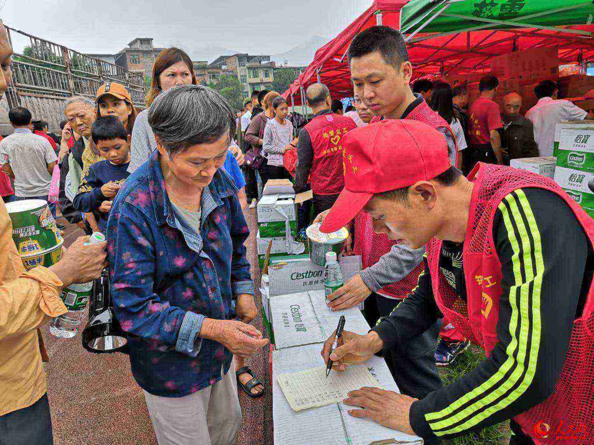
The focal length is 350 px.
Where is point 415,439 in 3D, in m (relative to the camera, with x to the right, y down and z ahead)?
(0.37, 0.68, 1.10)

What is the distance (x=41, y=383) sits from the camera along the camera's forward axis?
4.53 feet

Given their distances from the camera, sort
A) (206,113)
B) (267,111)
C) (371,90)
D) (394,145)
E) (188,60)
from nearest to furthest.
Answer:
(394,145)
(206,113)
(371,90)
(188,60)
(267,111)

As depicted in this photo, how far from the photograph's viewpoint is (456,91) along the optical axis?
6195 millimetres

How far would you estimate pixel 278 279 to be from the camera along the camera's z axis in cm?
221

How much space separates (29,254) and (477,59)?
453 inches

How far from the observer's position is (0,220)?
1.21m

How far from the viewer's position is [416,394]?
1.95 meters

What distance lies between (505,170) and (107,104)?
3350 millimetres

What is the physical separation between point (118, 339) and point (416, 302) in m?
1.33

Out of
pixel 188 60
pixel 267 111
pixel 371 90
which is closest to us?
pixel 371 90

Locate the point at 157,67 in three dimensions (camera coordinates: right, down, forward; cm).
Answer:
(-103, -115, 258)

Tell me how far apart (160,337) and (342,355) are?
2.30 feet

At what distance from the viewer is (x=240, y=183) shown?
2.98m

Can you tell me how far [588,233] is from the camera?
878 millimetres

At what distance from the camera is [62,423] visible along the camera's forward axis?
2600 millimetres

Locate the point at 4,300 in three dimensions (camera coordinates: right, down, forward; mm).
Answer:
(-915, 245, 1092)

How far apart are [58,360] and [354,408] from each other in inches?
132

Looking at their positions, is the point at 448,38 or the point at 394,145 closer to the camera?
the point at 394,145

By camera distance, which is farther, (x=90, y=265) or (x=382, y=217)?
(x=90, y=265)

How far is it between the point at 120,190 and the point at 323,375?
110 cm

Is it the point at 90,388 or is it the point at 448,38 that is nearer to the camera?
the point at 90,388

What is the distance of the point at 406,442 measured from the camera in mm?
1091
